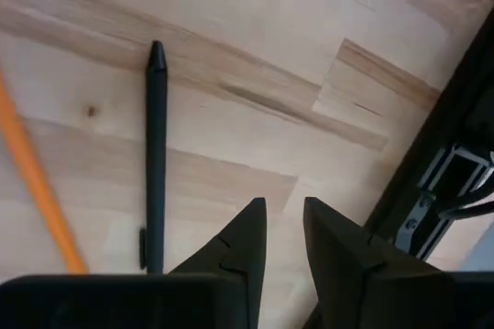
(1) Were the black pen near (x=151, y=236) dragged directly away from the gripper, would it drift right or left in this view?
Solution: left
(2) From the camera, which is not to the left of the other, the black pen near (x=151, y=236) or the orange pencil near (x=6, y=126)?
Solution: the black pen
